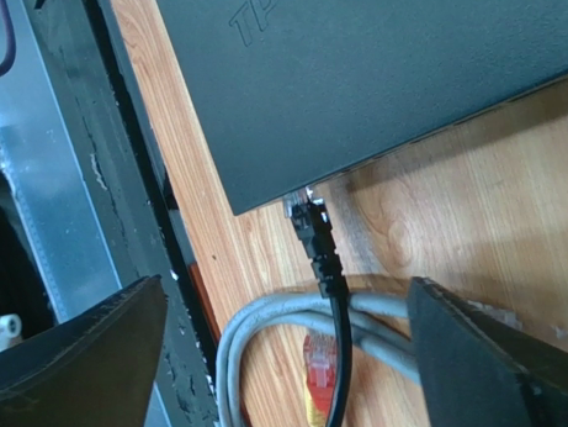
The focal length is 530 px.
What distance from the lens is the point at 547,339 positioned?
132 millimetres

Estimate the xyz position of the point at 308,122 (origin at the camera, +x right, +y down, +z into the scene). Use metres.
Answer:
(0.007, -0.024, 0.144)

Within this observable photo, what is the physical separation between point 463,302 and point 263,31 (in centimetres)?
9.0

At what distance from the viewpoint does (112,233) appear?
1.324 ft

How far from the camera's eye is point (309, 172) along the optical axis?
14.9cm

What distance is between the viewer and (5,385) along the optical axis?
7.6cm

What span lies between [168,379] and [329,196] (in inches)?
10.83

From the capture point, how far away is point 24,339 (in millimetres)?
886

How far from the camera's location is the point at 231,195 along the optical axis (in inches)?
7.53

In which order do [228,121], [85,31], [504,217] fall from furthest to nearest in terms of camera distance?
1. [85,31]
2. [228,121]
3. [504,217]

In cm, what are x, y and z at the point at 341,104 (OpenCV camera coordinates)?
(1.4, -2.7, 13.1)

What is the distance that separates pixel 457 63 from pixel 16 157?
0.673 m

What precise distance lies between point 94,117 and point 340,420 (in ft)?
0.923

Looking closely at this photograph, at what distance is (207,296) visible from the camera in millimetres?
326

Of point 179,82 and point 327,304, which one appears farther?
point 179,82

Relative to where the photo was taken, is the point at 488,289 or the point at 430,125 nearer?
the point at 430,125

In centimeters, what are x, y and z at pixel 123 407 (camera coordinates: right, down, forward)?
(-3.5, 4.2, 11.4)

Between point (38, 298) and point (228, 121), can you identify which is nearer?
point (228, 121)

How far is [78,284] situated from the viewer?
0.578 m

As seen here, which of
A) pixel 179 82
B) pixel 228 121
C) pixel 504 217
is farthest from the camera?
pixel 179 82

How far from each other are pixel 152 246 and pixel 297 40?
245 mm

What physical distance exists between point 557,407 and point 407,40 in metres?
0.075

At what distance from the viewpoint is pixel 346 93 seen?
0.129 metres
